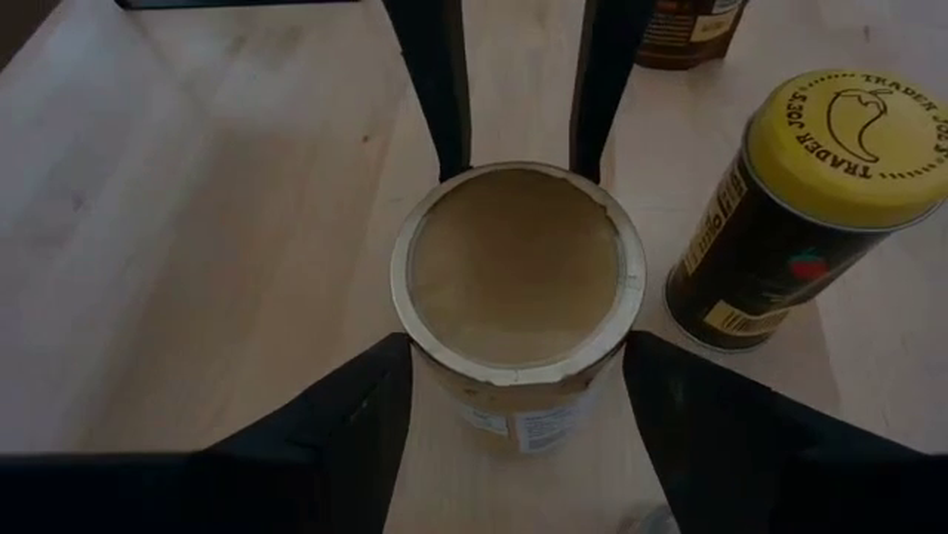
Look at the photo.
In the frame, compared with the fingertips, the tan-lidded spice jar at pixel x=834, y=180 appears higher.
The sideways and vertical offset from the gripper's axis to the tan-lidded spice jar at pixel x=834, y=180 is 78 mm to the right and 36 mm up.
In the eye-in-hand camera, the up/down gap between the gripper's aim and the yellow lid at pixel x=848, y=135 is 47 mm up.
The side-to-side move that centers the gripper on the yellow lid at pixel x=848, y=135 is 83 mm to the right.
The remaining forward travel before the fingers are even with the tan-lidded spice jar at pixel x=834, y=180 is 21 mm.
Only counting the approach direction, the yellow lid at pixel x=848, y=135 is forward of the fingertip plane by 28 mm.
